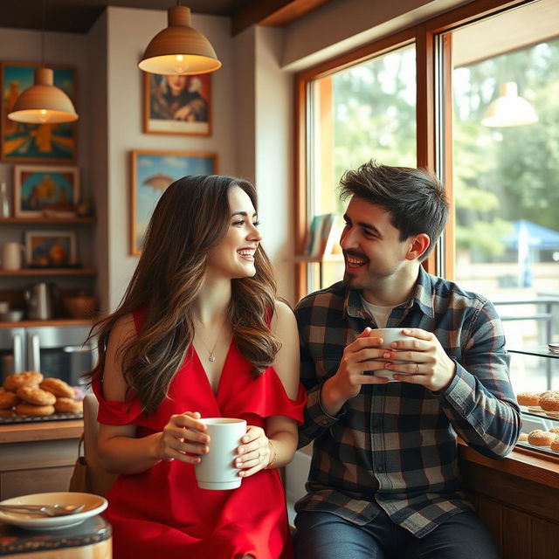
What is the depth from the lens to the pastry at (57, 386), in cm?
283.6
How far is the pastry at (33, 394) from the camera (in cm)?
273.8
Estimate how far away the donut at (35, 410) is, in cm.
273.6
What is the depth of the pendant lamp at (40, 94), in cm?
360.0
